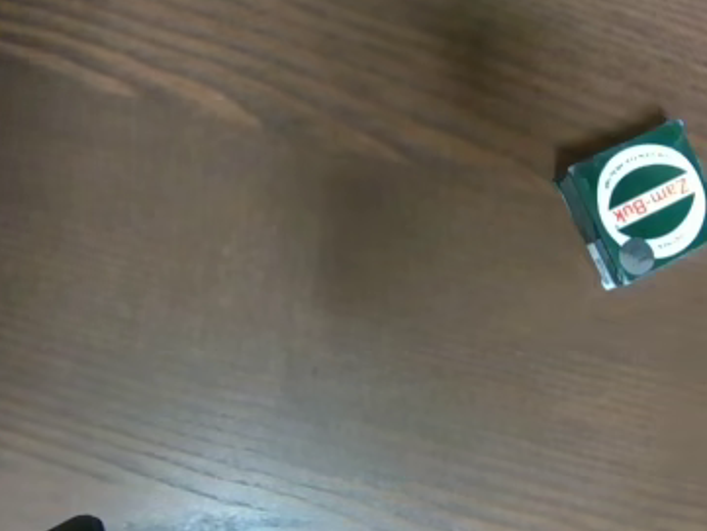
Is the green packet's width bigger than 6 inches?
No.

